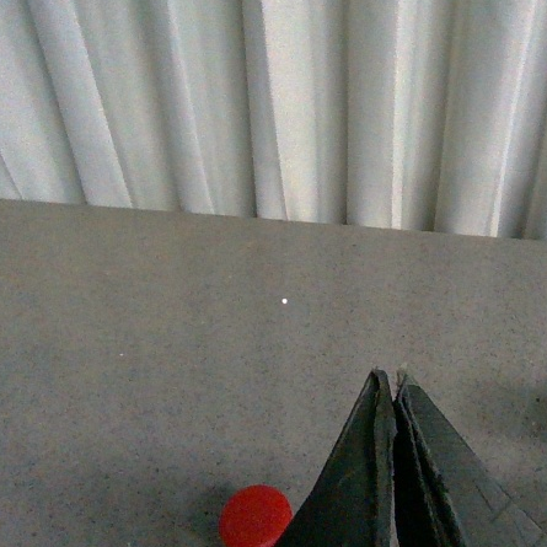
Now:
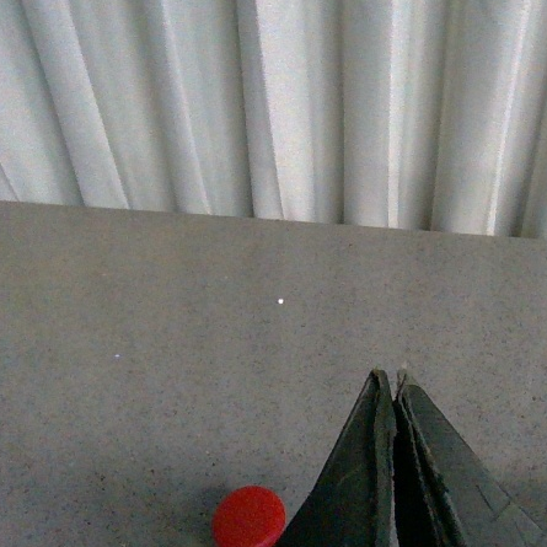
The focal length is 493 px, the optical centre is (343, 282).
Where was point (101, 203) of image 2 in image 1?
[105, 201]
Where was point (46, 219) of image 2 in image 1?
[49, 217]
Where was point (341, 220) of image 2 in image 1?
[344, 220]
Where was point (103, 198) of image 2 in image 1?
[107, 196]
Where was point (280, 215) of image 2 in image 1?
[284, 215]
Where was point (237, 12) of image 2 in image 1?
[243, 12]
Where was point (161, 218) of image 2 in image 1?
[165, 217]
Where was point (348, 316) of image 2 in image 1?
[352, 316]
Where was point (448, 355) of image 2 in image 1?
[451, 356]
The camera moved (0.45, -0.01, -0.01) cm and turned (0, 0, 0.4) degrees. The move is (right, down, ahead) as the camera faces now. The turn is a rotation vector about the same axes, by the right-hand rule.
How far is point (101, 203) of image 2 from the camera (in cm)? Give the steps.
Match in image 1: (105, 201)
Lens distortion: small
Without the rotation = (105, 201) rotated by (0, 0, -0.4) degrees = (104, 203)
Disparity in x = 104 - 101 = 3 px, too small to triangulate
Depth ≈ 73.9 cm
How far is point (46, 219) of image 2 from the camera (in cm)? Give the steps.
Match in image 1: (49, 217)
Lens distortion: small
Without the rotation = (49, 217) rotated by (0, 0, -0.4) degrees = (49, 219)
Disparity in x = 49 - 46 = 3 px, too small to triangulate
Depth ≈ 72.7 cm
